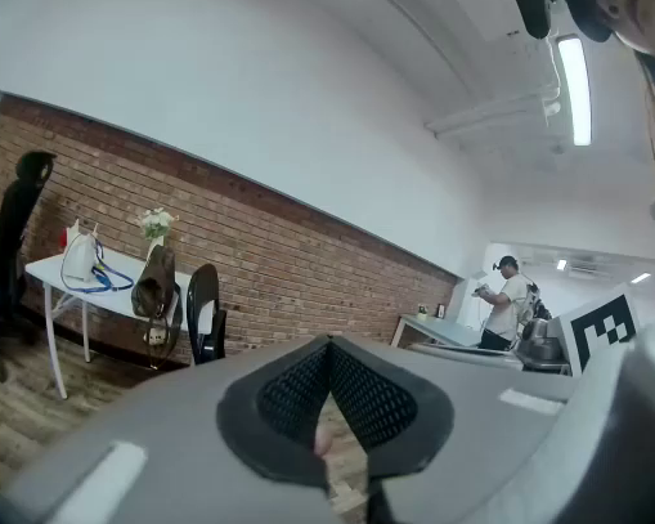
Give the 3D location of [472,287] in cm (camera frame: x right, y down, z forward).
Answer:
(232.2, 45.9, 269.5)

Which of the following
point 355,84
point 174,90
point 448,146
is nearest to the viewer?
point 174,90

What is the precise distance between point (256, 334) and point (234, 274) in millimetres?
471

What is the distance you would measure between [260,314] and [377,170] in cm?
140.7

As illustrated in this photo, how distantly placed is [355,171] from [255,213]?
2.525ft

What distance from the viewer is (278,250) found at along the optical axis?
4.273 ft

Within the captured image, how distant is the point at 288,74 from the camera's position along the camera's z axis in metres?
0.910

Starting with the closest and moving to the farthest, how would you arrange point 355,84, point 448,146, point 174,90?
point 174,90 → point 355,84 → point 448,146

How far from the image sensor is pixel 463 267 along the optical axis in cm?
249.7

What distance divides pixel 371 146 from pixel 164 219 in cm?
147.0

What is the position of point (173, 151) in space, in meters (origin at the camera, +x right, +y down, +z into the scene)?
(-0.906, -0.620, 0.845)

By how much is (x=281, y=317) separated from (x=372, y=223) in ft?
3.290

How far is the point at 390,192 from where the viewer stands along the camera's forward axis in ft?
4.984

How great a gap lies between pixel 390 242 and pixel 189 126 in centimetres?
165.1

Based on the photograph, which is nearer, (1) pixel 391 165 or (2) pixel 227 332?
(2) pixel 227 332

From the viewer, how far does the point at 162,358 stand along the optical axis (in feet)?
1.691

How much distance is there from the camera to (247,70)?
0.790m

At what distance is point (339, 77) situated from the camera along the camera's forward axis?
1.075m

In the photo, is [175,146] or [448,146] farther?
[448,146]

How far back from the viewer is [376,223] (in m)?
1.505

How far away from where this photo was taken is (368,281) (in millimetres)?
1770

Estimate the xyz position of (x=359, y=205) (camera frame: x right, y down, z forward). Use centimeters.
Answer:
(24.0, -42.1, 139.0)

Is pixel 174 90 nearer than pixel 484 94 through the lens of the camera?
Yes
